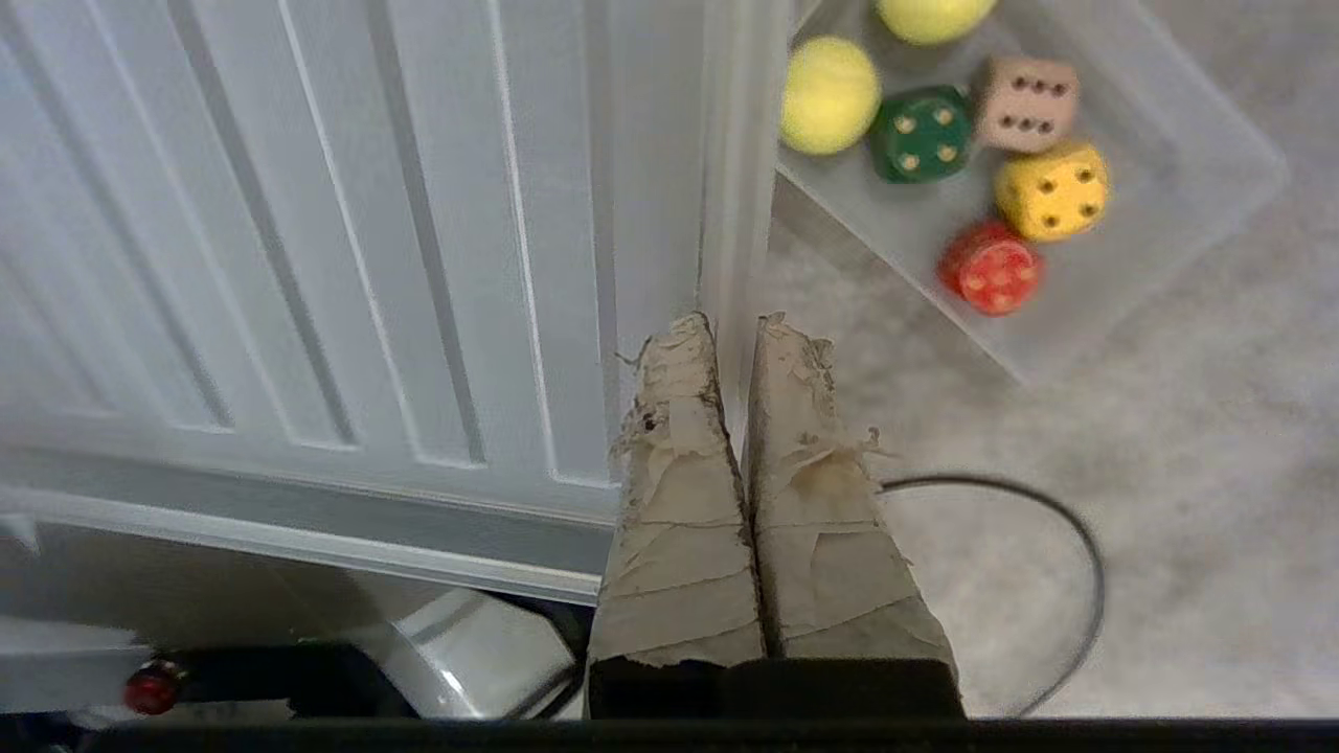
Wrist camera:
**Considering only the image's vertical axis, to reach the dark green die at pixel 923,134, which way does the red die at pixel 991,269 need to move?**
up

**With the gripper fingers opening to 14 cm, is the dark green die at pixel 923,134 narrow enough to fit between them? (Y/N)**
Y.

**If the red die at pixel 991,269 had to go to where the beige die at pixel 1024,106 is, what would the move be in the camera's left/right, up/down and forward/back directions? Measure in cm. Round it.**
right 0, up 9 and back 4

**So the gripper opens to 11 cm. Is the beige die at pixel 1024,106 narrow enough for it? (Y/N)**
Y.

